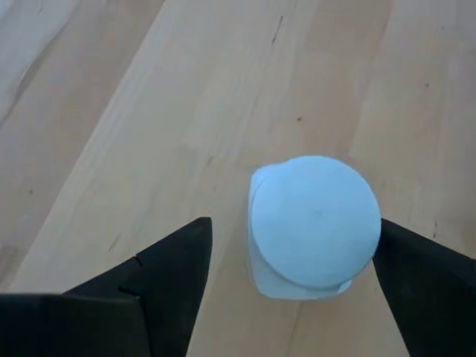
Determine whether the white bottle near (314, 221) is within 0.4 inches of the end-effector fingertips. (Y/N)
N
